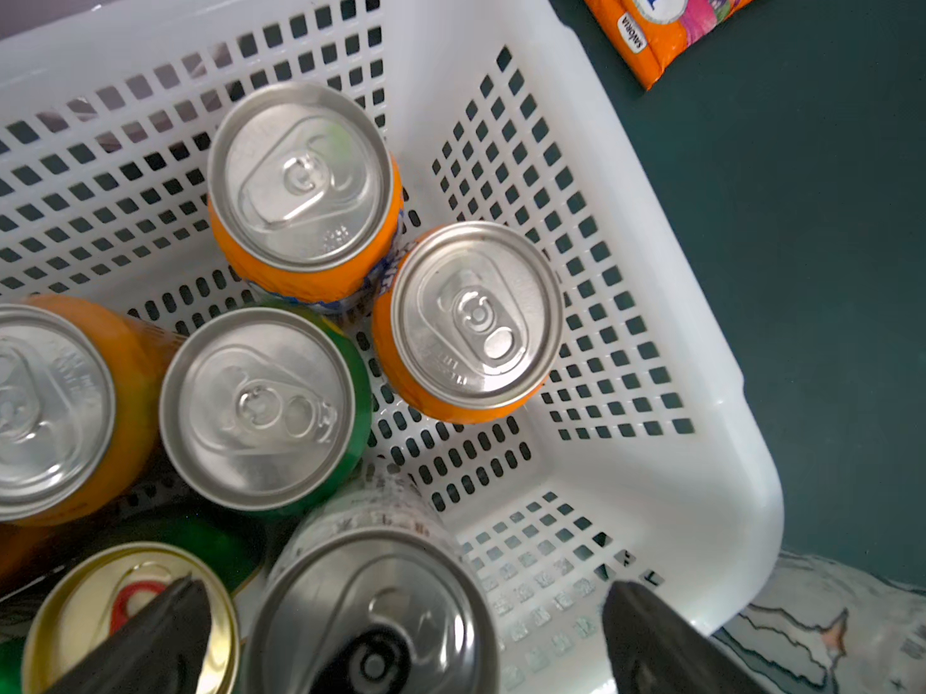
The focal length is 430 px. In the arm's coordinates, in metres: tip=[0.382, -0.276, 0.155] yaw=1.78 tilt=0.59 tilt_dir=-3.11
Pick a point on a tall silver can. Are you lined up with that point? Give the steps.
Tall silver can: at (373, 641)
Where the gripper would land: (408, 605)
Gap right in the picture ≈ -0.008 m
Gap up in the picture ≈ -0.004 m
Picture right, in the arm's axes = (cos(yaw), sin(yaw)) = (cos(1.78), sin(1.78)) = (-0.208, 0.978)
Picture up, in the arm's axes = (-sin(yaw), cos(yaw)) = (-0.978, -0.208)
Move = gap right × picture right + gap up × picture up = -0.008 × (-0.208, 0.978) + (-0.004) × (-0.978, -0.208) = (0.006, -0.007) m
Target = tip + move = (0.382, -0.276) + (0.006, -0.007) = (0.388, -0.283) m
Length of the move = √(0.006² + (-0.007)²) = 0.009 m
Lined up (within 0.02 m)? 0.009 < 0.02, so yes
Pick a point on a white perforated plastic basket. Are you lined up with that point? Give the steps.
White perforated plastic basket: at (4, 177)
Where the gripper would land: (408, 605)
Gap right in the picture ≈ -0.142 m
Gap up in the picture ≈ 0.122 m
Picture right, in the arm's axes = (cos(yaw), sin(yaw)) = (cos(1.78), sin(1.78)) = (-0.208, 0.978)
Picture up, in the arm's axes = (-sin(yaw), cos(yaw)) = (-0.978, -0.208)
Move = gap right × picture right + gap up × picture up = -0.142 × (-0.208, 0.978) + 0.122 × (-0.978, -0.208) = (-0.090, -0.164) m
Target = tip + move = (0.382, -0.276) + (-0.090, -0.164) = (0.292, -0.440) m
Length of the move = √((-0.090)² + (-0.164)²) = 0.187 m
Lined up (within 0.02 m)? 0.187 ≥ 0.02, so no
